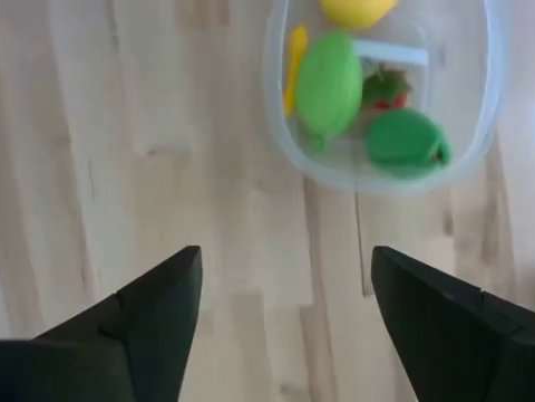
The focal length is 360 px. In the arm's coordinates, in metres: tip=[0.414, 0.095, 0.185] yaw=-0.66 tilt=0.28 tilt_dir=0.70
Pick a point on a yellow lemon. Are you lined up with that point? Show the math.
Yellow lemon: at (359, 18)
Spot straight below the gripper: (261, 203)
Gap right in the picture ≈ 0.068 m
Gap up in the picture ≈ 0.134 m
Picture right, in the arm's axes = (cos(yaw), sin(yaw)) = (cos(-0.66), sin(-0.66)) = (0.790, -0.613)
Picture up, in the arm's axes = (-sin(yaw), cos(yaw)) = (0.613, 0.790)
Move = gap right · picture right + gap up · picture up = 0.068 · (0.790, -0.613) + 0.134 · (0.613, 0.790) = (0.136, 0.064) m
Goal = tip + move = (0.414, 0.095) + (0.136, 0.064) = (0.550, 0.159) m
Distance to move = √(0.136² + 0.064²) = 0.150 m
Lined up (within 0.02 m)? 0.150 ≥ 0.02, so no
